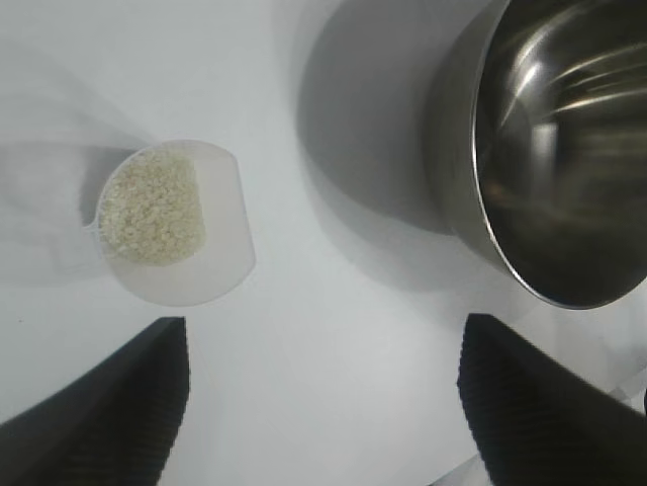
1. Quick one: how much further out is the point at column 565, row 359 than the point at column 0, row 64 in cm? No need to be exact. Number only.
23
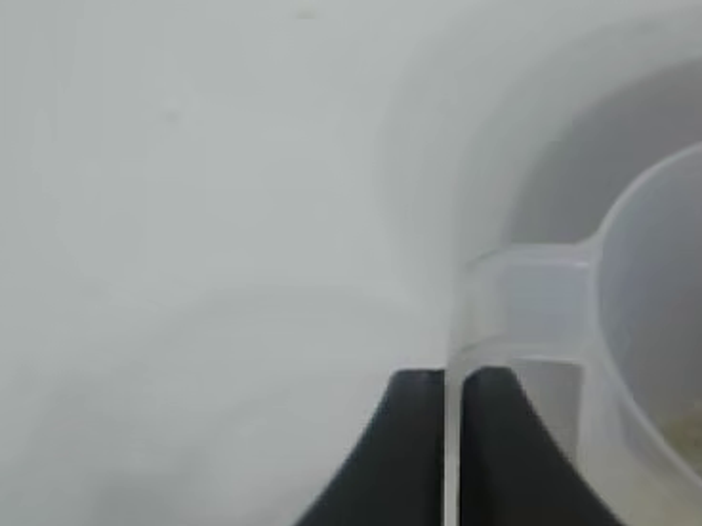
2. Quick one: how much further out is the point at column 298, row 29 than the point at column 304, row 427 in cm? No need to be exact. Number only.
9
